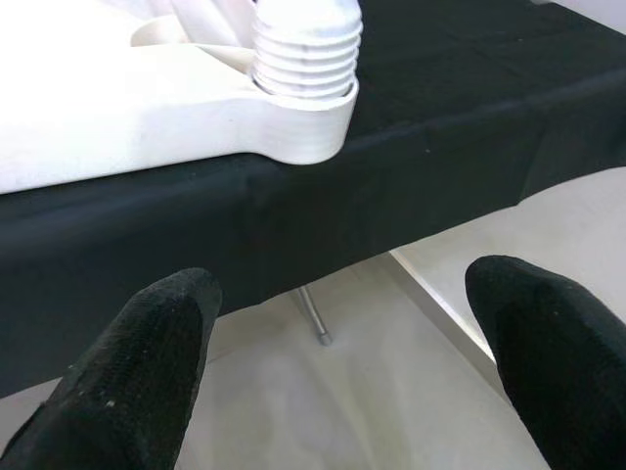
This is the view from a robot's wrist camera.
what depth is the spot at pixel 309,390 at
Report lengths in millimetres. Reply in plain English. From the lens, the spot at pixel 309,390 is about 903 mm away.
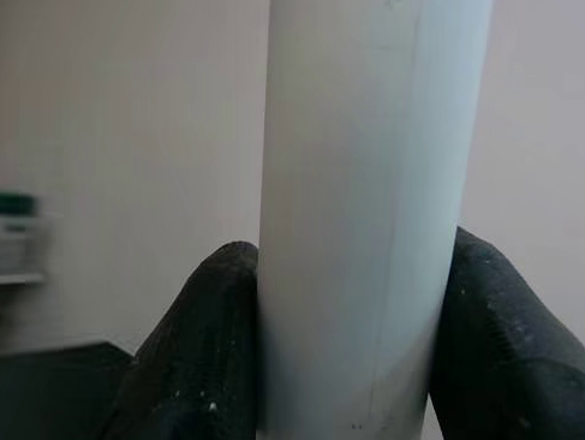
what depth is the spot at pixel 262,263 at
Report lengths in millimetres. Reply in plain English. From the lens, the spot at pixel 262,263 is about 75 mm away.
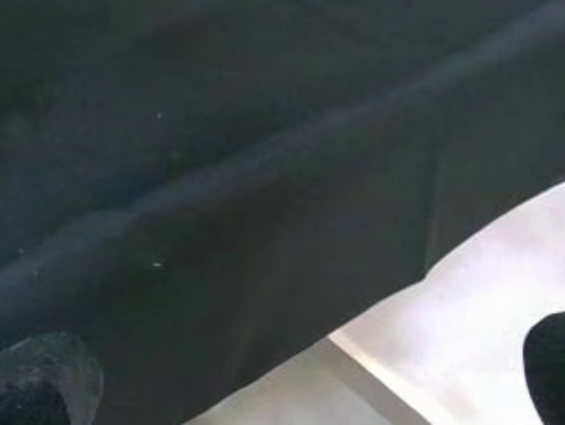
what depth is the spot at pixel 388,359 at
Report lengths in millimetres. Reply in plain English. From the lens, the spot at pixel 388,359 is about 1010 mm away.
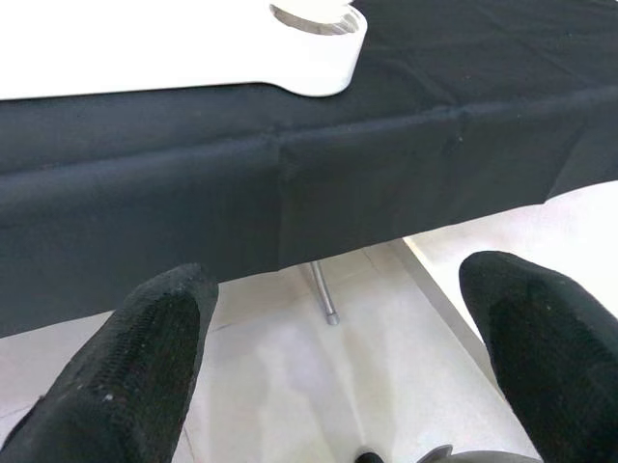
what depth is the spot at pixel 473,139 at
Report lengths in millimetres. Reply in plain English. From the lens, the spot at pixel 473,139 is about 312 mm away.
